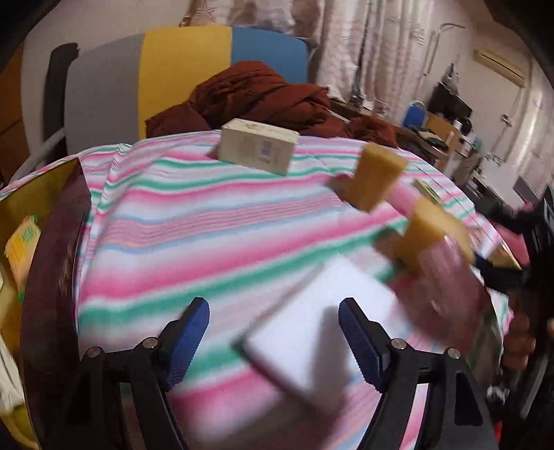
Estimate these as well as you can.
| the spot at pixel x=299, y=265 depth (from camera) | 0.164 m |
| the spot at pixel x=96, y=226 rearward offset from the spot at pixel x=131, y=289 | 0.025 m |
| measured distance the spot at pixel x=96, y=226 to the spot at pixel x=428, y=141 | 1.874 m |
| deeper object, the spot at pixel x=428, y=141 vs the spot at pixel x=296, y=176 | the spot at pixel x=428, y=141 |
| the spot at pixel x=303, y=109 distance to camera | 0.341 m |
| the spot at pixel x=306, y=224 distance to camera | 0.203 m |
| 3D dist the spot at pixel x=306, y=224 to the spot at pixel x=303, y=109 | 0.271 m |
